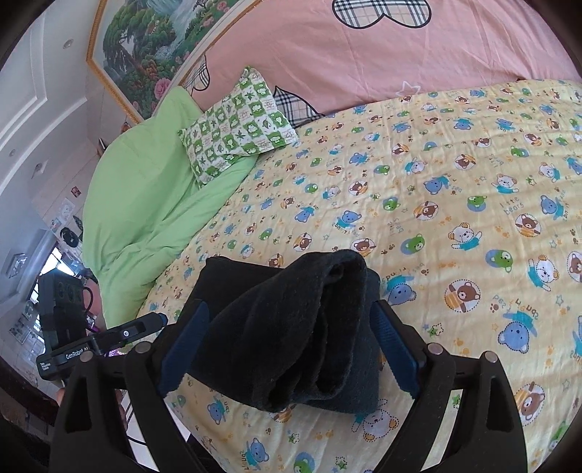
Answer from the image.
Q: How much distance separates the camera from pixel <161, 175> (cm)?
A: about 64.1 centimeters
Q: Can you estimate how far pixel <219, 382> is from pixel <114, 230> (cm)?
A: about 70.8 centimeters
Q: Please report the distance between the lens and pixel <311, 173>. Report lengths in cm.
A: about 42.4 centimeters
